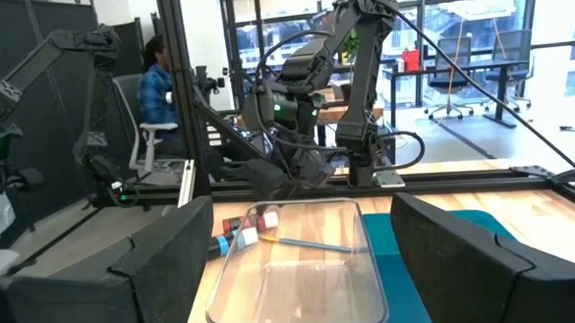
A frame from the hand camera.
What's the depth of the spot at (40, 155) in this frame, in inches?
The camera is 97.7 inches from the spot at (40, 155).

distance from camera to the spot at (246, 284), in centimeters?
Maybe 45.6 centimeters.

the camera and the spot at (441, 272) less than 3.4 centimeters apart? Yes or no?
no

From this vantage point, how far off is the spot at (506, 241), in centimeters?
The spot at (506, 241) sits about 7.4 centimeters away.

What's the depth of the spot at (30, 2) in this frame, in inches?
Around 92.5 inches.

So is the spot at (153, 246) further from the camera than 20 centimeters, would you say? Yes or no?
no

